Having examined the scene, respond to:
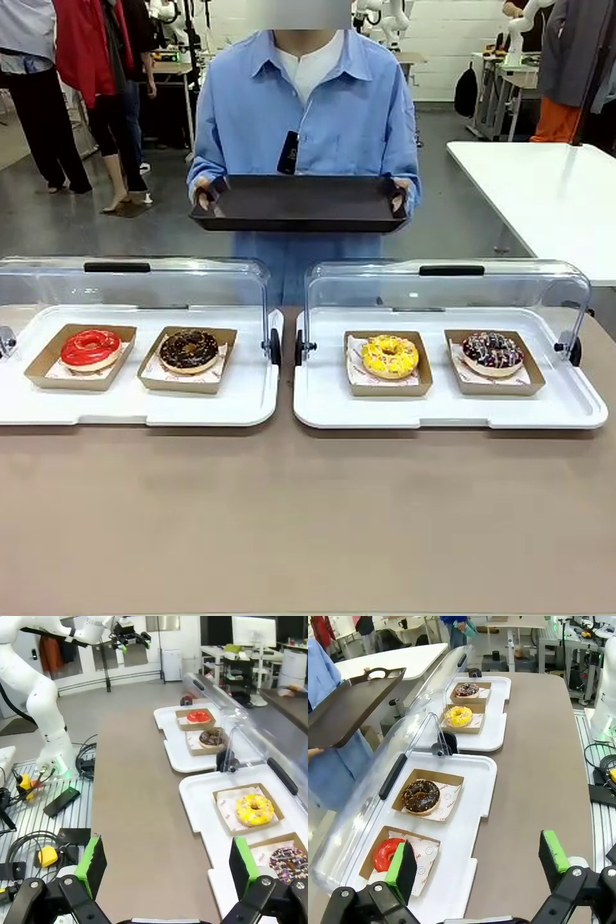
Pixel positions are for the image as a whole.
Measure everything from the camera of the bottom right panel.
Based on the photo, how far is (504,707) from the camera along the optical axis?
2.581 ft

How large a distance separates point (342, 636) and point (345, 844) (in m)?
4.094

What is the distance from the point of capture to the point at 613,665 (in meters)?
0.662

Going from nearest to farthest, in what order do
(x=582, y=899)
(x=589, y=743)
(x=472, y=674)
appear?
(x=582, y=899), (x=589, y=743), (x=472, y=674)

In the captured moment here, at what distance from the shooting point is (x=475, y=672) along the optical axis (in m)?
0.923

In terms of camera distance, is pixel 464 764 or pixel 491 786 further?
pixel 464 764

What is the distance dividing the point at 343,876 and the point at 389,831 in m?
0.217

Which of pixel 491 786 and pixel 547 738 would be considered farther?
pixel 547 738

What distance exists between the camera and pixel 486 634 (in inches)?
159.09

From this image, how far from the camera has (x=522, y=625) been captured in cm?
174.4

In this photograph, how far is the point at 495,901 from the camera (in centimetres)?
38.9

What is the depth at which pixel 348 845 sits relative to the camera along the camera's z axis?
306 millimetres

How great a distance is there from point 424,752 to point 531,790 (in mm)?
310

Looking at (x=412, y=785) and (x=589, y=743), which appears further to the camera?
(x=589, y=743)

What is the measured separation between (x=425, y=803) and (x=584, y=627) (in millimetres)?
2584

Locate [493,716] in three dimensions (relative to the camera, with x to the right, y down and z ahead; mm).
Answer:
(107, -179, 762)

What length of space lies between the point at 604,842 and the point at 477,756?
0.449m

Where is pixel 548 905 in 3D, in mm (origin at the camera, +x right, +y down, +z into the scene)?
(31, 49, 70)

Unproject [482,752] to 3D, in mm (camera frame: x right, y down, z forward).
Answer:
(57, -48, 658)

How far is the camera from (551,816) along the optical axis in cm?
49.8

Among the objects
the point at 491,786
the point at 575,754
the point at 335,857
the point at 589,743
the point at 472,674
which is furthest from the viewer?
the point at 472,674

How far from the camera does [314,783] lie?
603 mm

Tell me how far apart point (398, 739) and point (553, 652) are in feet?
10.527
